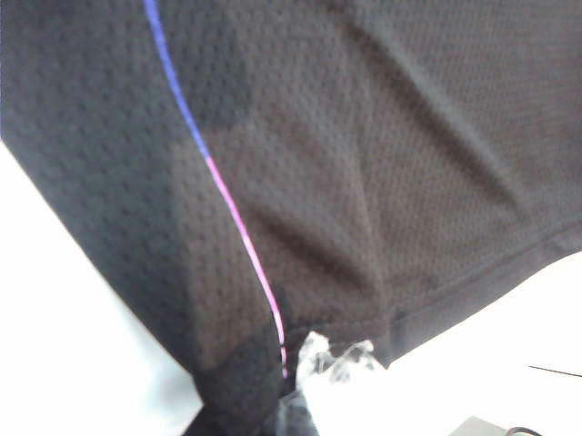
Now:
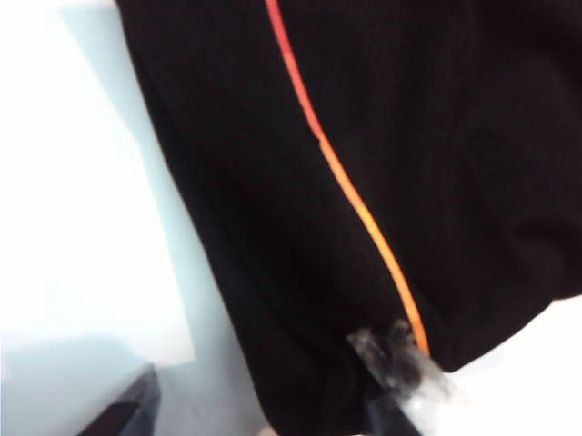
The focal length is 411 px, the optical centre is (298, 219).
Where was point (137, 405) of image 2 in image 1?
on the gripper
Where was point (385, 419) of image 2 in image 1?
on the gripper
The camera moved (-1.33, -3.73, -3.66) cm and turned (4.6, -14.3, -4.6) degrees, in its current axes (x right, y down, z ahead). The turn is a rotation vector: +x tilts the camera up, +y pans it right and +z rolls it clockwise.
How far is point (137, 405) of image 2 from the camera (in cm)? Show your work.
In image 1: it moves with the camera, so can't triangulate
Estimated depth ≈ 8.3 cm
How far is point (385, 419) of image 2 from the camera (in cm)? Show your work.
In image 1: it moves with the camera, so can't triangulate
Estimated depth ≈ 8.0 cm
